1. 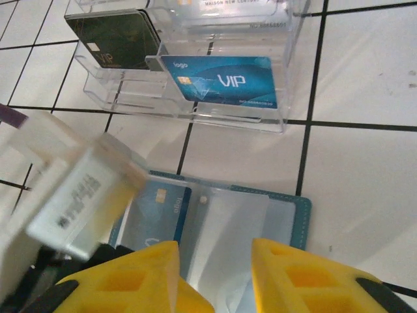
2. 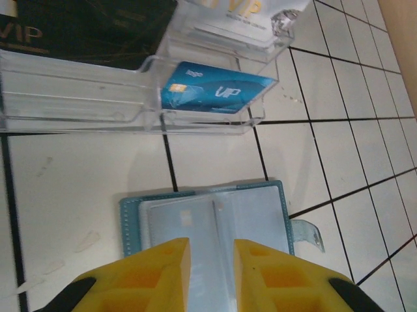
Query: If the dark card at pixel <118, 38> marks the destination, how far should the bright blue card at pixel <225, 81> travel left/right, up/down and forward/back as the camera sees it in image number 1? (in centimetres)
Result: Left: 8.9 centimeters / up: 4.3 centimeters / forward: 2.2 centimeters
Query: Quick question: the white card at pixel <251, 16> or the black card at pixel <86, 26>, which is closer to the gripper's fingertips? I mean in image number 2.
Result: The black card
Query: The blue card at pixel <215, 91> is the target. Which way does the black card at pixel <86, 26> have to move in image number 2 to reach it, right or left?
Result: Right
